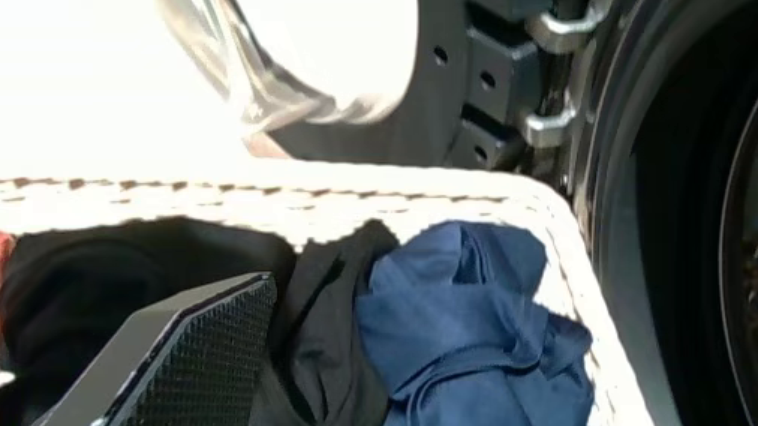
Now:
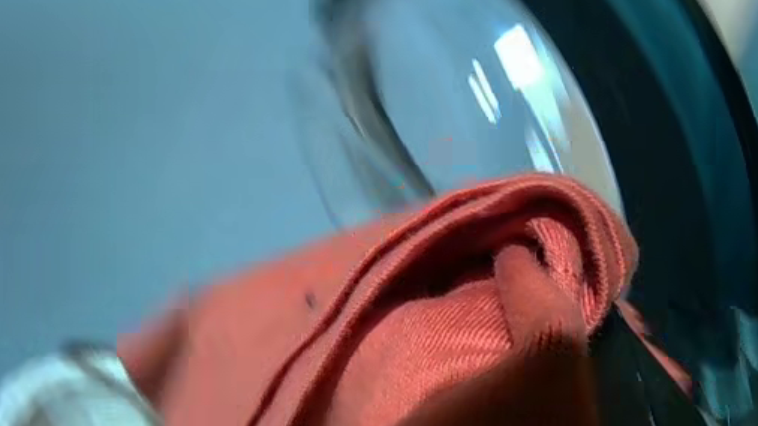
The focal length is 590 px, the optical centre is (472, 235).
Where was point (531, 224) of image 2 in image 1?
moved
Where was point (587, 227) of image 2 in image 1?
moved
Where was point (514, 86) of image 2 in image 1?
out of view
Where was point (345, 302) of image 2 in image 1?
moved
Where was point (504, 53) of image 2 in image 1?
out of view
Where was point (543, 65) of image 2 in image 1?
out of view
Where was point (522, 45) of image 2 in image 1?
out of view
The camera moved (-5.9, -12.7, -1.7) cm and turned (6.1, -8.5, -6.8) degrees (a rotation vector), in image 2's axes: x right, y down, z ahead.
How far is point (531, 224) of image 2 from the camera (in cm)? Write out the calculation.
Same point in image 1: it moved, so can't triangulate
Estimated depth ~ 9.4 cm
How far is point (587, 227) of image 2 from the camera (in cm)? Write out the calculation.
Same point in image 1: it moved, so can't triangulate
Estimated depth ~ 9.1 cm
